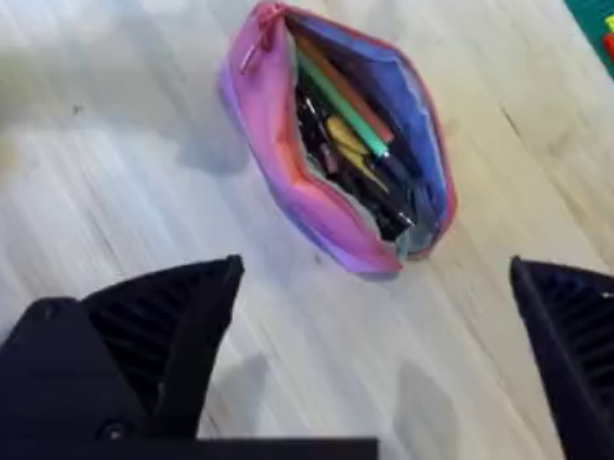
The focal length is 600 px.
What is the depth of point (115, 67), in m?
0.47
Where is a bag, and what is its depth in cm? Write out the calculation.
Pixel: (321, 84)
Opposite edges: (279, 4), (407, 255)
Span in pixels = sqrt((407 - 279)^2 + (255 - 4)^2) = 282 px
True span ≈ 19.9 cm
Distance = focal length * true span / span in pixels = 600 * 19.9 / 282 = 42.3 cm
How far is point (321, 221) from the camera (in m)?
0.42
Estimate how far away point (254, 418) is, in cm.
43.4
